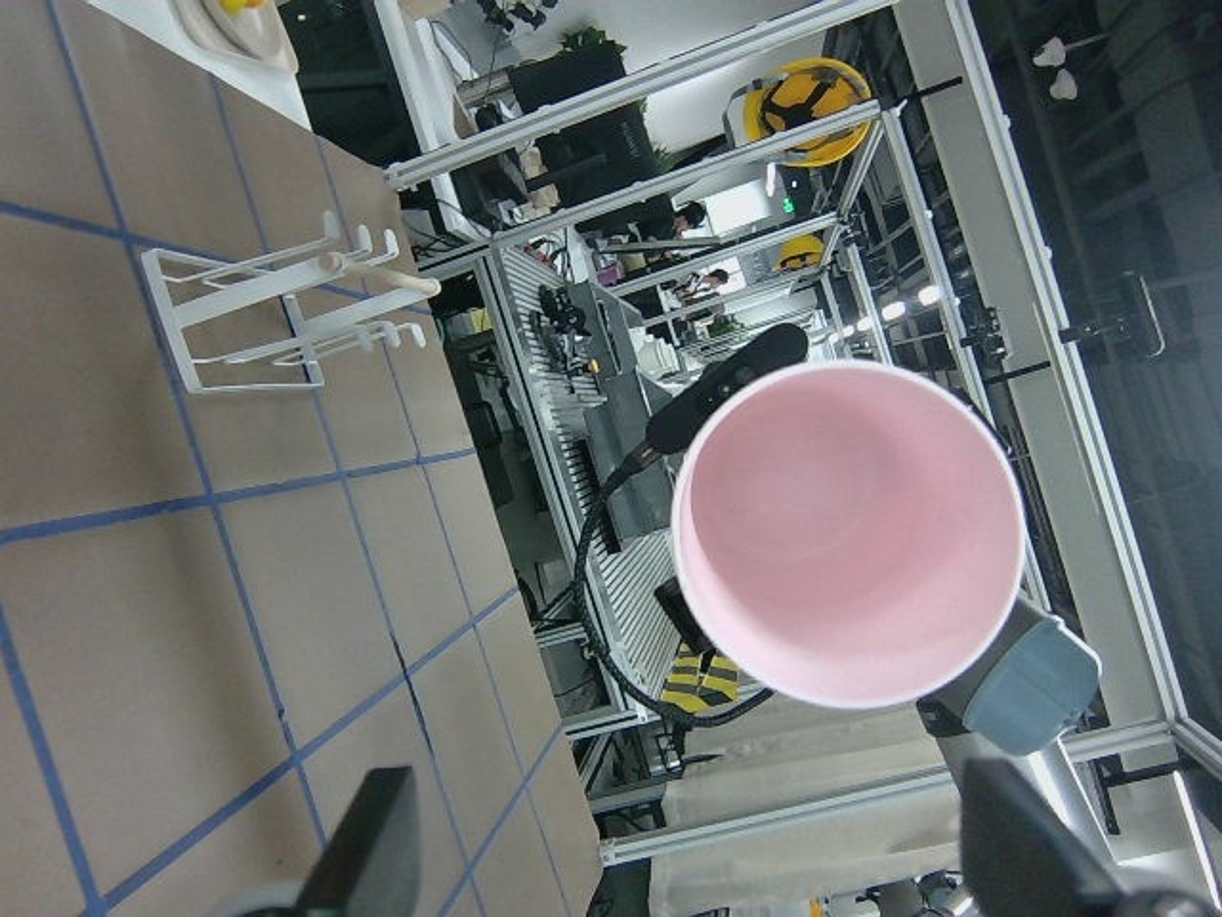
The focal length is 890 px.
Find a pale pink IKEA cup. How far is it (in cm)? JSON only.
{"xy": [846, 514], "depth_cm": 32.7}
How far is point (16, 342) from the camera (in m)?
0.61
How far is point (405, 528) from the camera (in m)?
1.13
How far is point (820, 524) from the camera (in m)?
0.33
